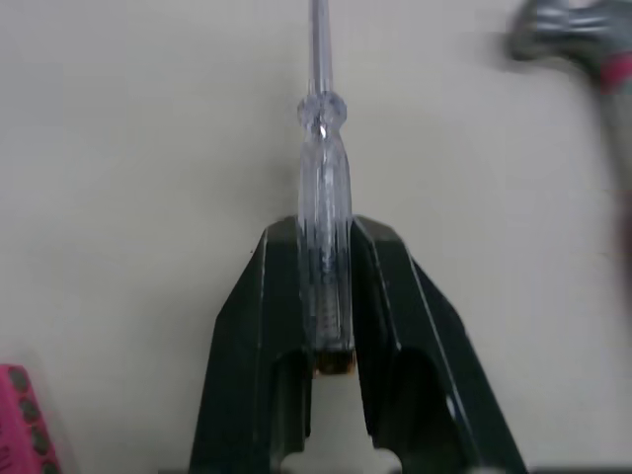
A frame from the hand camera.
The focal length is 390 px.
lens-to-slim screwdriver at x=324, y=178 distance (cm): 10
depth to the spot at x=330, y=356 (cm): 8
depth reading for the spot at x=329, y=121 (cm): 10
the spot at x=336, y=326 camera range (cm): 8
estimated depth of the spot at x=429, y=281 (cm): 7
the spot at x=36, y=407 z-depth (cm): 12
